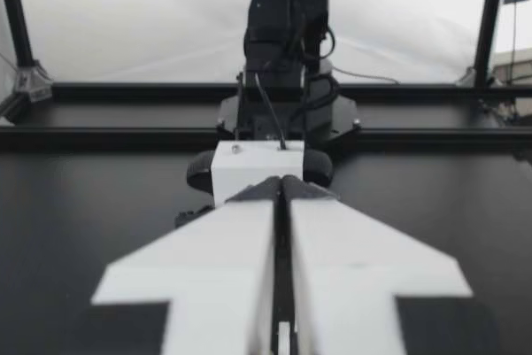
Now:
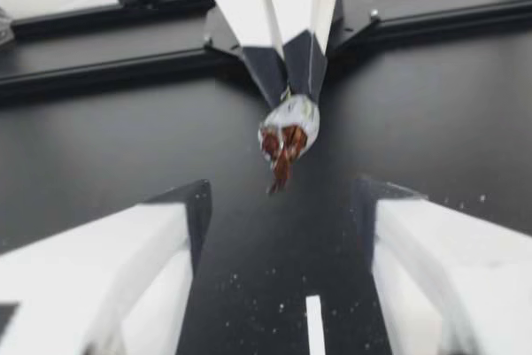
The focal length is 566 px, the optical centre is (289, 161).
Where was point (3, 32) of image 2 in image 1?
[44, 90]
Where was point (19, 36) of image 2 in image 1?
[56, 96]
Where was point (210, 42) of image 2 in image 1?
[222, 125]
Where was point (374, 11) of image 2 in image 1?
[357, 121]
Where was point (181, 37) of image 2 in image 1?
[197, 118]
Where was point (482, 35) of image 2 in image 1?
[440, 152]
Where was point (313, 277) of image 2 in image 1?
[287, 309]
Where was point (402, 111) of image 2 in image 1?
[370, 199]
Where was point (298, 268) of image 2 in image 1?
[276, 301]
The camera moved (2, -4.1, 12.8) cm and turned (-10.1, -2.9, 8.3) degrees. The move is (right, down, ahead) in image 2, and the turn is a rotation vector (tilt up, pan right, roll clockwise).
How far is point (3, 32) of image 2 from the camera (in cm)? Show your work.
In image 1: (44, 90)
Lens distortion: small
Corrected for the turn = (44, 90) rotated by (10.1, 2.9, -8.3) degrees = (55, 23)
Shift in x = 55 − 3 = 52 px
Pixels from centre = 55 − 289 = -234 px
Depth = (focal length × move right − pixels from centre × move ahead) ÷ shift = (566 × 2 − (-234) × 12.8) ÷ 52 = (1132 − (-2995.2)) ÷ 52 = 4127.2 ÷ 52 = 79.4 cm
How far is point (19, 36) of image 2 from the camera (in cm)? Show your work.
In image 1: (56, 96)
Lens distortion: small
Corrected for the turn = (56, 96) rotated by (10.1, 2.9, -8.3) degrees = (68, 28)
Shift in x = 68 − 19 = 49 px
Pixels from centre = 68 − 289 = -221 px
Depth = (focal length × move right − pixels from centre × move ahead) ÷ shift = (566 × 2 − (-221) × 12.8) ÷ 49 = (1132 − (-2828.8)) ÷ 49 = 3960.8 ÷ 49 = 80.8 cm
